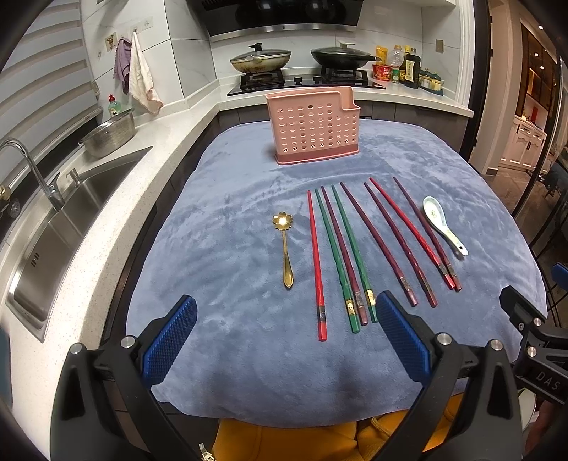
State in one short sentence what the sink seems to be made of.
The sink seems to be made of stainless steel.
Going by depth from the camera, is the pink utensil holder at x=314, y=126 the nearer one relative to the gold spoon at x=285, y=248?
No
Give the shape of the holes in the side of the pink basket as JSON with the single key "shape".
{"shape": "square"}
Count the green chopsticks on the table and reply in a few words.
Three green chopsticks
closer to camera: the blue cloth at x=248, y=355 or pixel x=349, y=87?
The blue cloth at x=248, y=355
